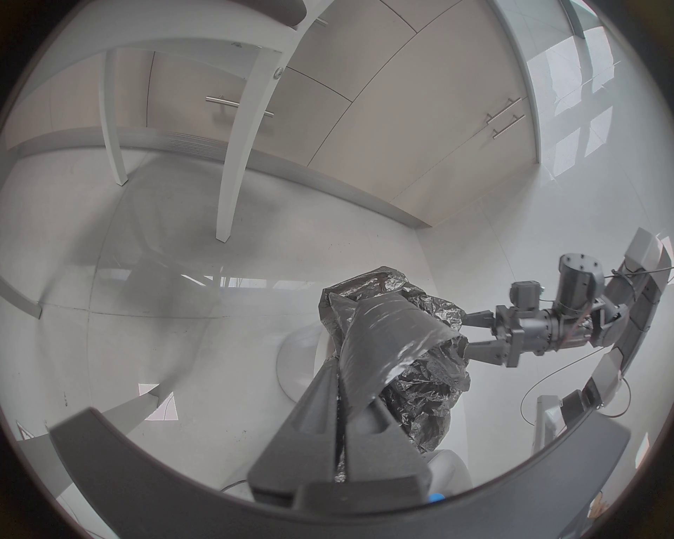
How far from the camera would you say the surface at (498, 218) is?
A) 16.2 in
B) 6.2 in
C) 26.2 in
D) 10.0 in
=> C
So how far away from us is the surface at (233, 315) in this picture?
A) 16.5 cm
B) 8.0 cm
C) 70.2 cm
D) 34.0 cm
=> D
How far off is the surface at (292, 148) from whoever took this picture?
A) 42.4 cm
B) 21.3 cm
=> A
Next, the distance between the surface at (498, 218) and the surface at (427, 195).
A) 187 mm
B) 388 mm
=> B
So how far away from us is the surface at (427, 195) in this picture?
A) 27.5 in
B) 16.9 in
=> A
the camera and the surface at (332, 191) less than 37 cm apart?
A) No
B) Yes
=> A
